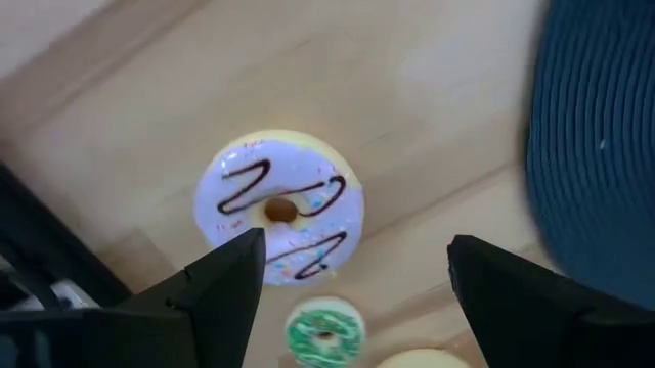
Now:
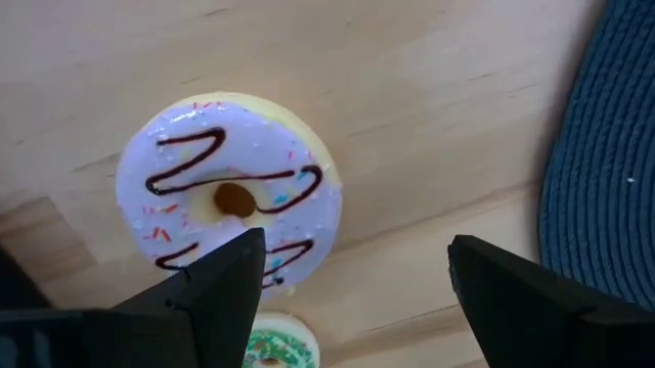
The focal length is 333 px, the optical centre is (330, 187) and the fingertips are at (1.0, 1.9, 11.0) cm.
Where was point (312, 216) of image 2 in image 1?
[343, 214]
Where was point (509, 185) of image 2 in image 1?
[499, 164]
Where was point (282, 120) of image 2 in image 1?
[310, 145]
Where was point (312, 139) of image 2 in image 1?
[333, 155]
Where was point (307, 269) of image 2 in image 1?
[344, 255]
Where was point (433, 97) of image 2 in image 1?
[423, 107]
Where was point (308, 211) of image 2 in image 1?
[339, 210]
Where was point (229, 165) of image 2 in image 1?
[277, 184]
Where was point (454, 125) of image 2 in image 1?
[444, 125]
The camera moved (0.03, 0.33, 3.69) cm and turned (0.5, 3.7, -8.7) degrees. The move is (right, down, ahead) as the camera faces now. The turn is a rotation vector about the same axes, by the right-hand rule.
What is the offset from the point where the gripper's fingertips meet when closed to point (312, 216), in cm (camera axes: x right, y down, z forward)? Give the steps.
Match in image 1: (343, 214)
Lens distortion: small
Without the rotation = (343, 214) rotated by (-0.5, -3.7, 8.7) degrees = (317, 217)
Parallax in x = 317 − 312 = 5 px, too small to triangulate
Estimated depth ≈ 12.0 cm
Right of the camera = (x − centre x) × depth / focal length = (312 − 330) × 12.0 / 333 = -0.6 cm
Down from the camera = (y − centre y) × depth / focal length = (216 − 187) × 12.0 / 333 = 1.0 cm
Offset = (right, down, depth) − fingertips = (-0.6, 1.0, 12.0) − (1.0, 1.9, 11.0) = (-1.6, -0.9, 1.0) cm
Would the fingertips close on that exact spot? maybe
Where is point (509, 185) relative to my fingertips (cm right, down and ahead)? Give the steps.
Match in image 1: (499, 164)
Lens distortion: small
Without the rotation = (499, 164) rotated by (-0.5, -3.7, 8.7) degrees = (474, 191)
Parallax in x = 474 − 509 = -35 px
Pixels from centre = 474 − 330 = 144 px
Depth = (focal length × move right − pixels from centre × move ahead) / parallax = (333 × 0.03 − 144 × 3.69) / (-35) = (9.99 − 531.36) / (-35) = -521.37 / (-35) = 14.9 cm
Right of the camera = (x − centre x) × depth / focal length = (509 − 330) × 14.9 / 333 = 8.0 cm
Down from the camera = (y − centre y) × depth / focal length = (185 − 187) × 14.9 / 333 = -0.1 cm
Offset = (right, down, depth) − fingertips = (8.0, -0.1, 14.9) − (1.0, 1.9, 11.0) = (7.0, -2.0, 3.9) cm
Would the fingertips close on that exact spot? no
